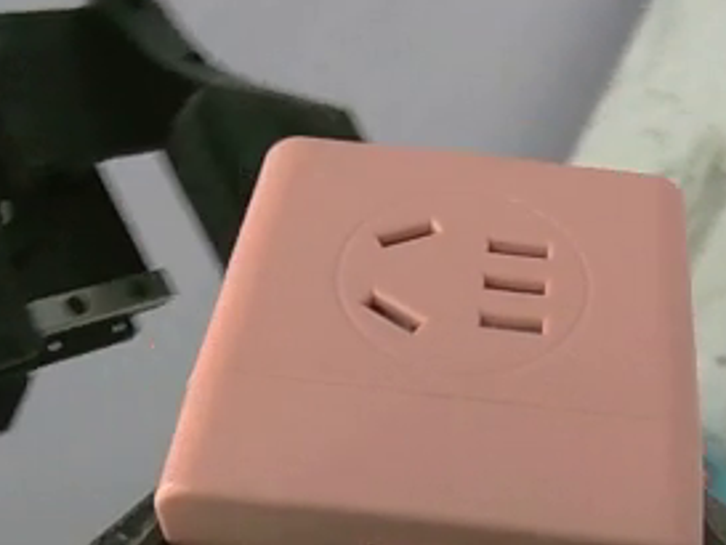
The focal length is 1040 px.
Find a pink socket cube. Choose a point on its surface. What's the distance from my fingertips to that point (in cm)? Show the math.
Where the fingertips would meet: at (433, 496), depth: about 14.9 cm
Pink socket cube: at (432, 487), depth: about 10.9 cm
Forward = object depth - fingertip depth = 10.9 - 14.9 = -4.0 cm
Right of the fingertips: about 0.0 cm
Down from the fingertips: about -0.6 cm
Distance = sqrt(forward^2 + right^2 + down^2) = sqrt((-4.0)^2 + 0.0^2 + (-0.6)^2) = 4.0 cm
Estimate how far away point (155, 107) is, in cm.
30.4
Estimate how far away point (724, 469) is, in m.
0.501
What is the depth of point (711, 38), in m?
0.752
